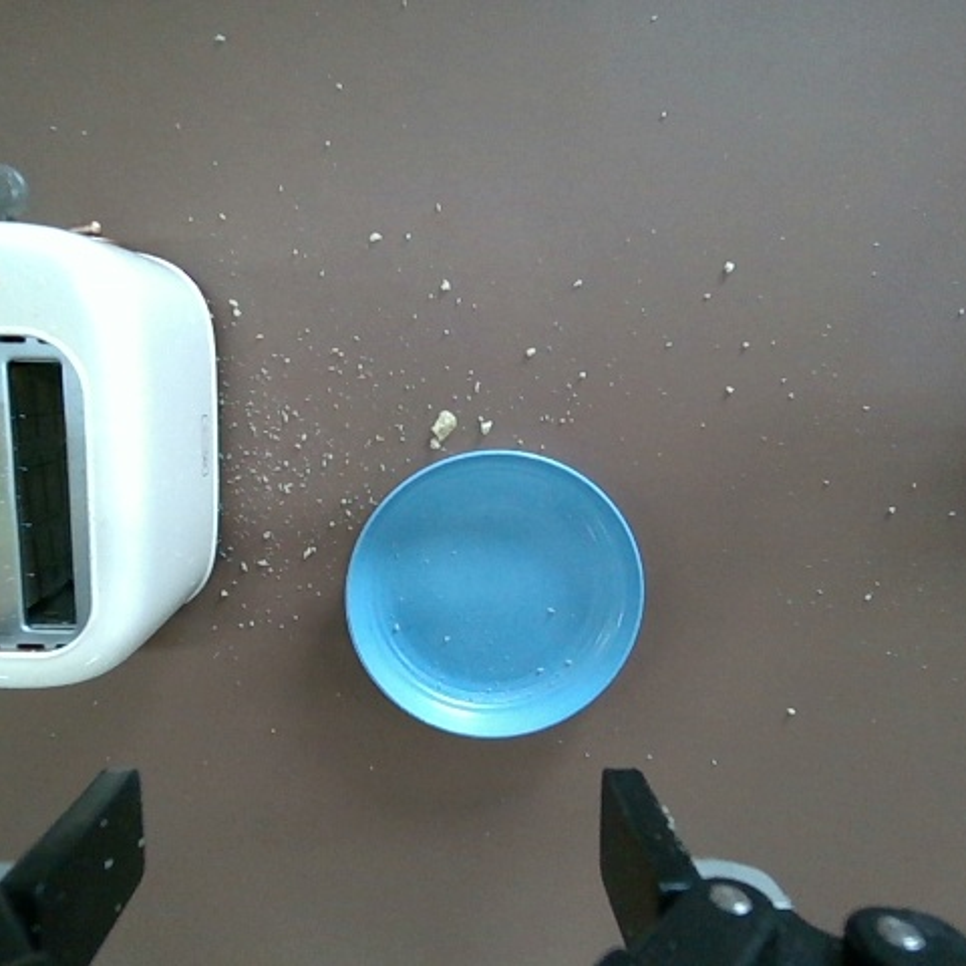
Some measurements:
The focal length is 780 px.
Report the distance the blue plate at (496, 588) lies ahead of the fingertips along the gripper's heading.
A. 15 in
B. 9 in
C. 23 in
D. 6 in
Answer: A
Side offset from my fingertips to the blue plate?
A. 2 in left
B. 2 in right
Answer: B
What 3D move, in the hand's own frame, puts the fingertips on the toaster?
A. 5 in left, then 2 in up, then 8 in forward
B. 5 in right, then 2 in up, then 8 in forward
C. 5 in right, then 2 in down, then 8 in forward
D. 5 in left, then 2 in down, then 8 in forward
Answer: A
